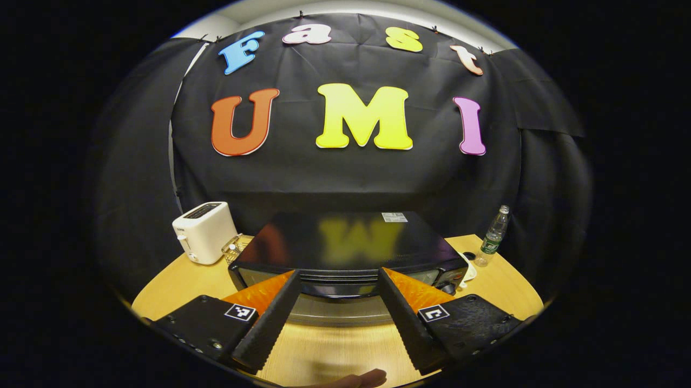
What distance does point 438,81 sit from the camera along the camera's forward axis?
50.3 centimetres

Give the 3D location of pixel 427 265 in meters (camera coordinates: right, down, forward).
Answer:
(0.099, 0.097, 0.176)

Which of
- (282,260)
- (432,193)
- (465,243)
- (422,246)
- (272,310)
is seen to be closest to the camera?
(272,310)

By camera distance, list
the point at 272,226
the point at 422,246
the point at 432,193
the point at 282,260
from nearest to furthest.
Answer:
the point at 282,260 → the point at 422,246 → the point at 272,226 → the point at 432,193

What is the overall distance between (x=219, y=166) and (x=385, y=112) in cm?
65.6

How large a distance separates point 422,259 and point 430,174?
0.477m

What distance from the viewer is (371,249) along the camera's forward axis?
21.7 cm

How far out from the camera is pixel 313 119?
20.90 inches

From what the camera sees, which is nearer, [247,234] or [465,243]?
[465,243]

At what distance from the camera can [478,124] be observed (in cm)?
52.4

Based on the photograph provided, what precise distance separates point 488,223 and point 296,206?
0.922 meters

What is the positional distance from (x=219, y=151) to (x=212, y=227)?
0.345m

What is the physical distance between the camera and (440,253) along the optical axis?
197 millimetres

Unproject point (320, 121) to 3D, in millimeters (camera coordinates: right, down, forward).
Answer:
(-83, -280, 533)

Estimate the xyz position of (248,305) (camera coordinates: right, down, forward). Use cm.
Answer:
(-5.9, 7.7, 7.1)

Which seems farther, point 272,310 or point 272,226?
point 272,226

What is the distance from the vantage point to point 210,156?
51.7 centimetres

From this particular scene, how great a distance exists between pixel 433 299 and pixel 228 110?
0.802m

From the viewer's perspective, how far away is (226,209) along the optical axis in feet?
1.548

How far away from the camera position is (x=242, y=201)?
0.561 meters

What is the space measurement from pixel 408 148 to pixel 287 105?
1.531ft

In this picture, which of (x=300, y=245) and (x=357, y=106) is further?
(x=357, y=106)

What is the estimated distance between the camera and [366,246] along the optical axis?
0.738ft
